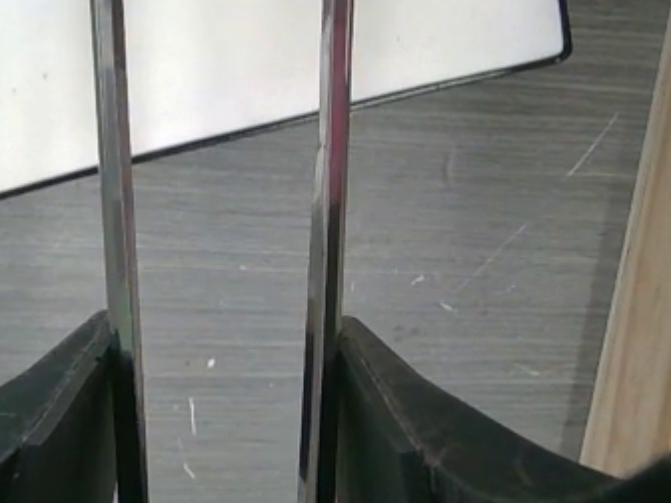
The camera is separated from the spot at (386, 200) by 0.30 meters.
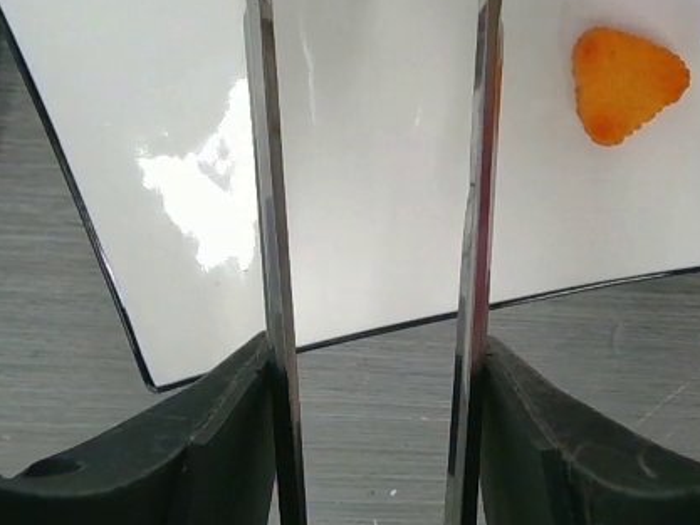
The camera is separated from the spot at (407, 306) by 0.24 meters.
